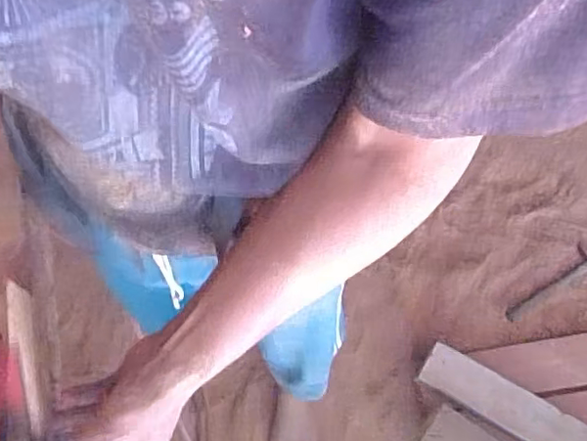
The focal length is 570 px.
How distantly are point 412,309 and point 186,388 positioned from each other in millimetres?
904

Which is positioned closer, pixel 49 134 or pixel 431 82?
pixel 431 82

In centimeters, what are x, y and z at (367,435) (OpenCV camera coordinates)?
(15.3, 45.2, 115.5)

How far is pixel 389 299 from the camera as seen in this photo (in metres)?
1.269

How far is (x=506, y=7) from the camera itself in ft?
0.770

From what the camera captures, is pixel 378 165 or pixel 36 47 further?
pixel 378 165

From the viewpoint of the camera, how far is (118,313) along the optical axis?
121.1cm

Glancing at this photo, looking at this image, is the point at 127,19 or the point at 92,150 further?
the point at 92,150

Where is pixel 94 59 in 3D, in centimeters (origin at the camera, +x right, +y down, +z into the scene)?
(-9.7, -7.6, 28.5)

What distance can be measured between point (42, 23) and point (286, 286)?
20.4 cm

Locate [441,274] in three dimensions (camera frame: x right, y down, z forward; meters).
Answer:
(0.323, 0.126, 1.276)

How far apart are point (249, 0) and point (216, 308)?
23.3 cm

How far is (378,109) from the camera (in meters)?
0.309

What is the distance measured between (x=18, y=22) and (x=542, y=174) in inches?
52.63

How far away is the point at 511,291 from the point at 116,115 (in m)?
1.116

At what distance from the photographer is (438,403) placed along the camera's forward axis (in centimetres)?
107.2

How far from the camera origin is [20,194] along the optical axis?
0.530m

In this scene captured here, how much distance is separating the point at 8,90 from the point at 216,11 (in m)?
0.184

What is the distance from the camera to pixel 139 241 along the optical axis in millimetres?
488

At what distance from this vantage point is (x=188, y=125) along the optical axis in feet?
1.132

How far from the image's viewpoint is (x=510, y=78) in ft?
0.916

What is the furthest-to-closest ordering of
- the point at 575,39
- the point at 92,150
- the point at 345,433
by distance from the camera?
the point at 345,433 > the point at 92,150 > the point at 575,39

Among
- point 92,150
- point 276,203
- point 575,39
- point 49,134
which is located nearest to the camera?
point 575,39
